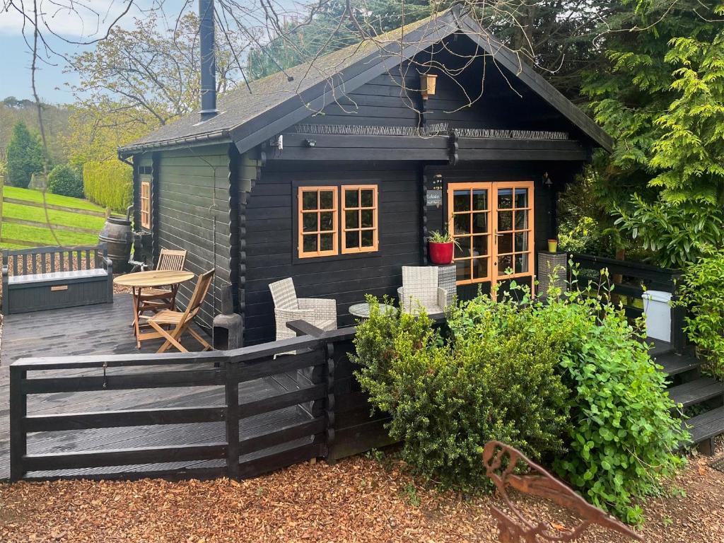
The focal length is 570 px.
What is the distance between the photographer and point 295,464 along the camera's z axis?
4.25 m

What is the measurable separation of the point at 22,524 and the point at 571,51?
468 inches

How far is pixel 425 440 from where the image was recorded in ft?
12.7

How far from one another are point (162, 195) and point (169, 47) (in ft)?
20.6

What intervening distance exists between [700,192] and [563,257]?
85.1 inches

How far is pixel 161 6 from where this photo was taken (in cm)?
339

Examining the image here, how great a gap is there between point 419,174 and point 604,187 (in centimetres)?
321

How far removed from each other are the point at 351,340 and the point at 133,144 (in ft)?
27.2

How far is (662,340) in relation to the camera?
6.98 meters

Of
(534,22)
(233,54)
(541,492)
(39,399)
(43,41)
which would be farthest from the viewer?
(534,22)

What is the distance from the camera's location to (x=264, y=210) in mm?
6688

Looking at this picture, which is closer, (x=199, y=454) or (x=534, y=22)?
(x=199, y=454)

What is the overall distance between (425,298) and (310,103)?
9.97 ft

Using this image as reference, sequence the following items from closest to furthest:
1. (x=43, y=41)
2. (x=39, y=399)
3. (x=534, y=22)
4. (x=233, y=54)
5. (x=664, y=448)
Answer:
(x=43, y=41) → (x=233, y=54) → (x=664, y=448) → (x=39, y=399) → (x=534, y=22)

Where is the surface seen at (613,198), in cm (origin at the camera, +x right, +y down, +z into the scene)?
(389, -113, 888)

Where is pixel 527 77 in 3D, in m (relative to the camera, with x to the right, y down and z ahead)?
(2.05, -2.40, 7.10)

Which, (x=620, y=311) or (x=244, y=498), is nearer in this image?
(x=244, y=498)

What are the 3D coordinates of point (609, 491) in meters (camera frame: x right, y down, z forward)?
(1.85, 1.64, 4.29)

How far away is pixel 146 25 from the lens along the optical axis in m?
4.47

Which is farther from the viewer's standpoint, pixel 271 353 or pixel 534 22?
pixel 534 22

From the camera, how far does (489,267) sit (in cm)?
860

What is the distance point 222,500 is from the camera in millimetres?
3711

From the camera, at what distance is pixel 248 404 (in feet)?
12.8
